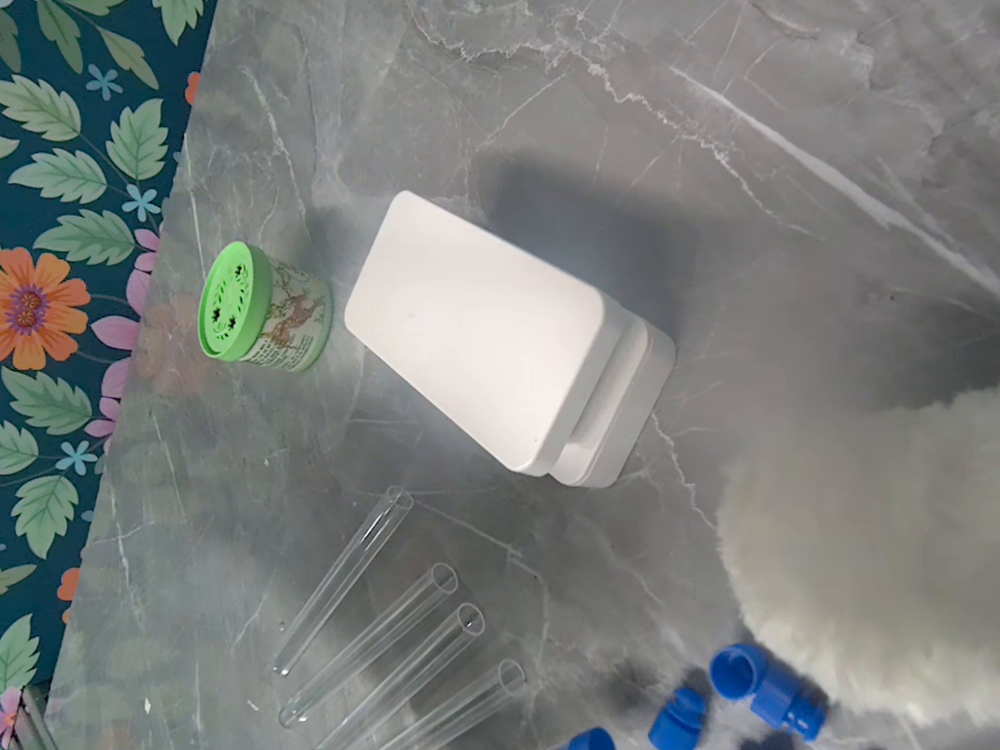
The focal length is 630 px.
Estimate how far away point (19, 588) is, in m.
0.624
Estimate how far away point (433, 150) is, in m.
0.368
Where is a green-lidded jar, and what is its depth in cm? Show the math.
Location: (263, 306)
Edges: (255, 362), (276, 262)
Apparent size = √((276 - 255)² + (362 - 262)²) = 102 px
Real size ≈ 5.7 cm
Depth = focal length × real size / apparent size = 630 × 5.7 / 102 = 35.2 cm
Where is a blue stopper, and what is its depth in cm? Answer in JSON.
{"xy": [674, 734], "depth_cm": 21.2}
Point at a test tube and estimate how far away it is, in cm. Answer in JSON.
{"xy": [394, 504], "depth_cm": 33.7}
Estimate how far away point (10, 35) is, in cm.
54.9
